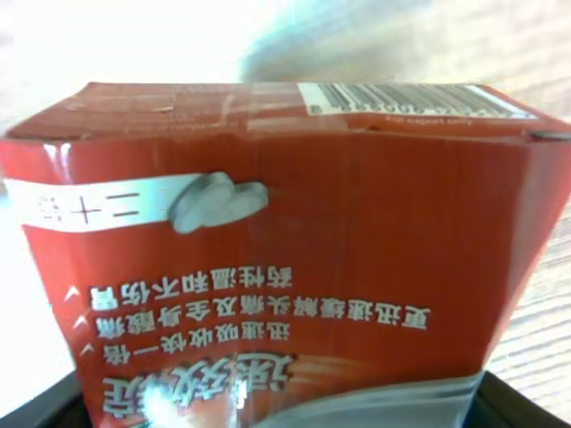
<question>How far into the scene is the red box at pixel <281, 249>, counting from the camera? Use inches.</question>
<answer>2.2 inches</answer>
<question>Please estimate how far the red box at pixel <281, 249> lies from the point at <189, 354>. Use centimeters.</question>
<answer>2.4 centimeters</answer>
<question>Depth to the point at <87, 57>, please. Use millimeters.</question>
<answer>155 millimeters</answer>
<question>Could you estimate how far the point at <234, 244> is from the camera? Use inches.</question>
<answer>2.1 inches</answer>
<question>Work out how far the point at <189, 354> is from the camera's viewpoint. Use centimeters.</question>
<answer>6.1 centimeters</answer>
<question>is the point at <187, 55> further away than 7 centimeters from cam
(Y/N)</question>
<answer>Y</answer>
